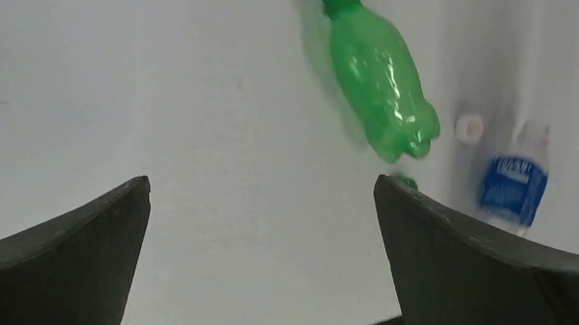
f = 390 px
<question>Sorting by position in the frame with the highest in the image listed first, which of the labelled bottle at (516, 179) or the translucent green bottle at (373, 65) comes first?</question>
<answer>The translucent green bottle</answer>
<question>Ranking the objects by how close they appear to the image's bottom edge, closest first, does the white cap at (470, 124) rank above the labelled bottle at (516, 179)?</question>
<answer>No</answer>
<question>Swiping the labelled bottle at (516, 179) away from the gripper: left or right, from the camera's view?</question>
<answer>Right</answer>
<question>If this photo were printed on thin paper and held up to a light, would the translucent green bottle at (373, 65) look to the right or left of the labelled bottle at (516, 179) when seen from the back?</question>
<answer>Right</answer>
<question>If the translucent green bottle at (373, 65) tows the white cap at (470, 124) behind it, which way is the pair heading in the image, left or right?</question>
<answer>Left</answer>
